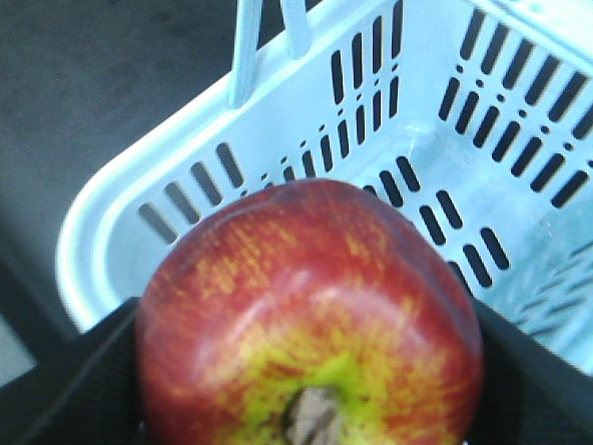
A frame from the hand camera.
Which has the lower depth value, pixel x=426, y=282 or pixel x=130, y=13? Pixel x=426, y=282.
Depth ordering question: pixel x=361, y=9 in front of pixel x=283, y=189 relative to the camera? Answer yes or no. No.
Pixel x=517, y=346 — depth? 9.2 cm.
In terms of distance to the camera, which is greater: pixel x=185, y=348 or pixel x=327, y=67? Pixel x=327, y=67.
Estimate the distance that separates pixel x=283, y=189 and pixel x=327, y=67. 17.8 cm.
